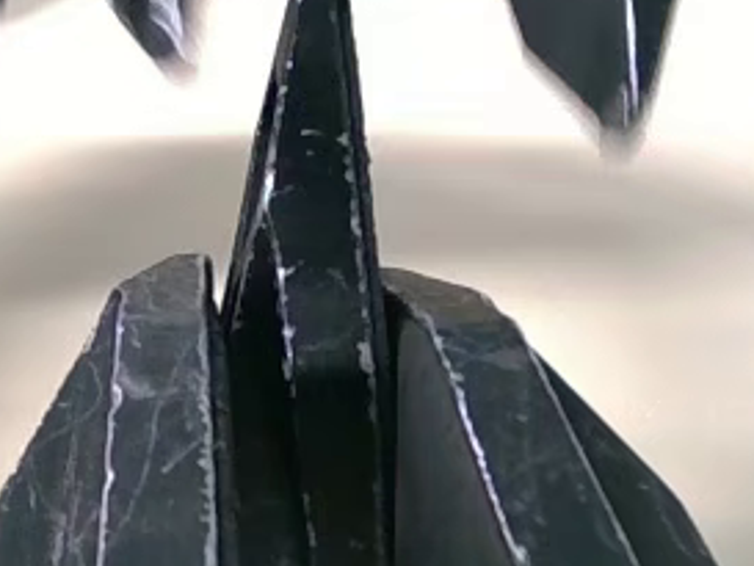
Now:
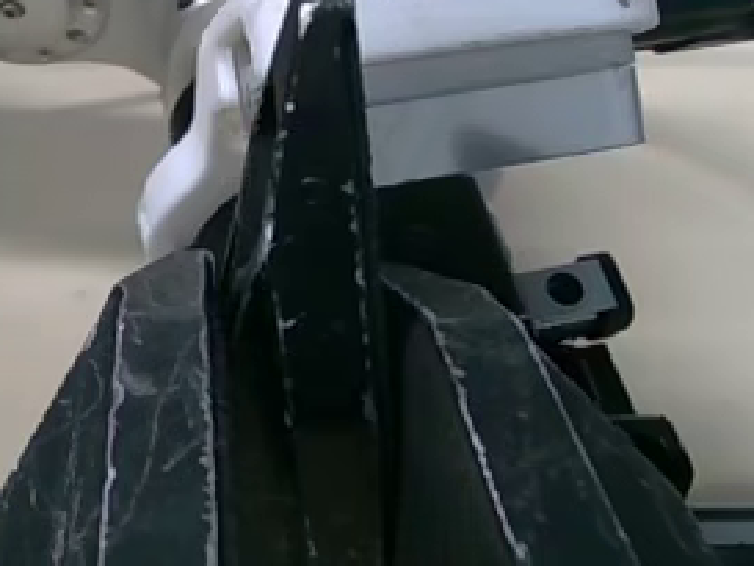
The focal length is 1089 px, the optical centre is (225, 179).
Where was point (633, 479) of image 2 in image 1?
on the gripper
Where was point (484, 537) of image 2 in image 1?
on the gripper
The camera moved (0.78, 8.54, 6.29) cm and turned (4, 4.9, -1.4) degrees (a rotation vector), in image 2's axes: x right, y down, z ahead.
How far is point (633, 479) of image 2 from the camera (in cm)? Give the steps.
In image 1: it moves with the camera, so can't triangulate
Estimated depth ≈ 6.6 cm
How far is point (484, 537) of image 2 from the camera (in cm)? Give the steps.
In image 1: it moves with the camera, so can't triangulate
Estimated depth ≈ 6.3 cm
